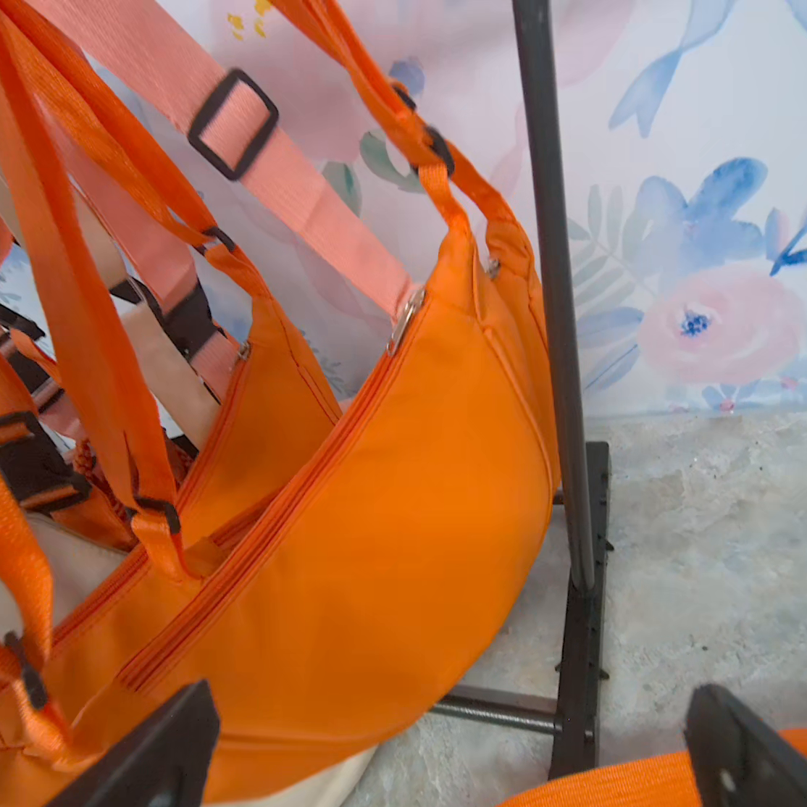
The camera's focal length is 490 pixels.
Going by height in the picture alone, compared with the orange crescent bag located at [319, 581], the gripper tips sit lower.
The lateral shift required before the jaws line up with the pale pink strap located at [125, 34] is 14.5 cm left.
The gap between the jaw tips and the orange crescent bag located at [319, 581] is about 14.9 cm.
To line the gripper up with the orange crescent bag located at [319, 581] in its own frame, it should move 6.7 cm left and 7.1 cm down.
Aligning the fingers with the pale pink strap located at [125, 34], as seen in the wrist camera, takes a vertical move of 13.8 cm up.
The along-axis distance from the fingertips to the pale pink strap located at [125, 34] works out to 19.4 cm.
